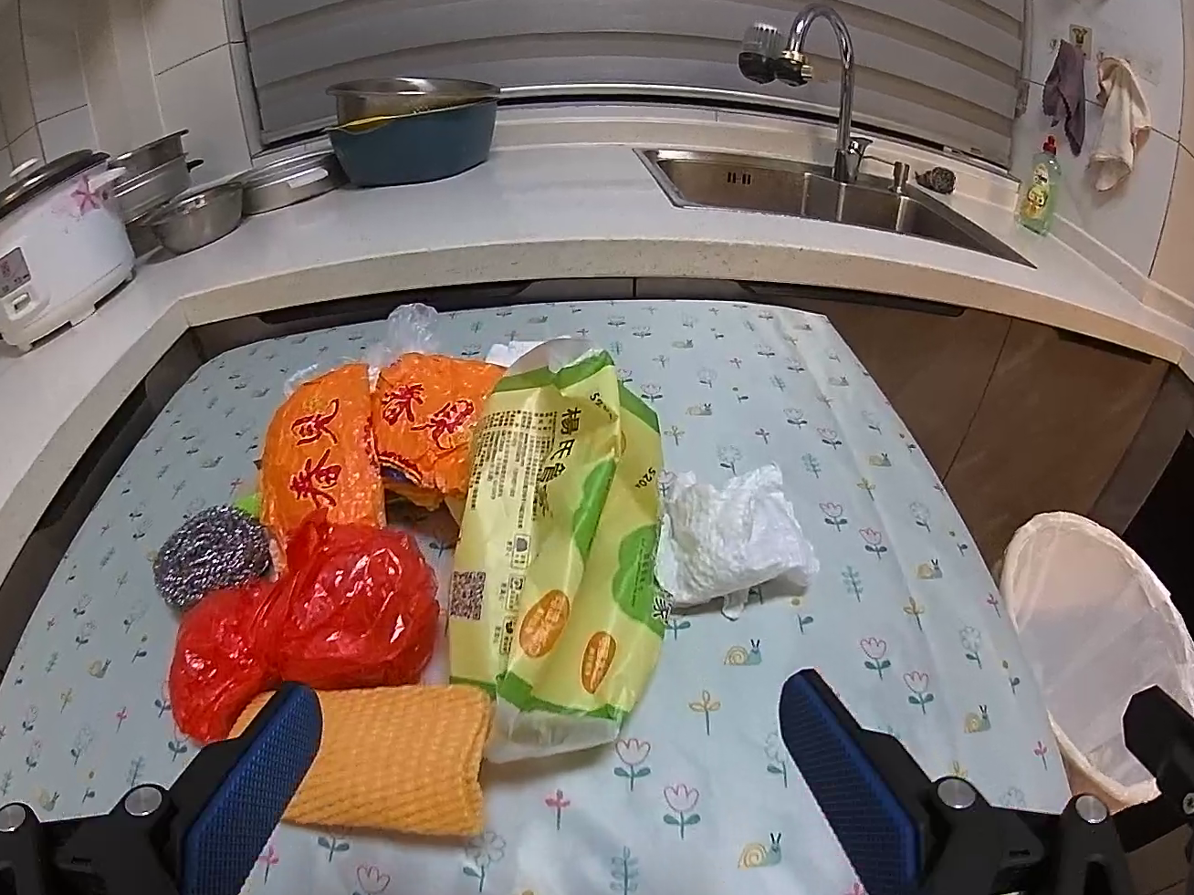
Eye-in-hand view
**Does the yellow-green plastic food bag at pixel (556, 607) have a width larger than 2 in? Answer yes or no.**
Yes

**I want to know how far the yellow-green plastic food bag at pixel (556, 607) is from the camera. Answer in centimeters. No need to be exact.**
19 cm

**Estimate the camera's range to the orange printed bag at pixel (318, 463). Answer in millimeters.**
302 mm

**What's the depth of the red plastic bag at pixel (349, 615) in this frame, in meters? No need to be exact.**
0.22 m

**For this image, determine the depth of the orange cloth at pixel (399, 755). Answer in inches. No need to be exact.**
7 in

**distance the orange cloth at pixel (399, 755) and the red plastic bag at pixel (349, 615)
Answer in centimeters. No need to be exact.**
6 cm

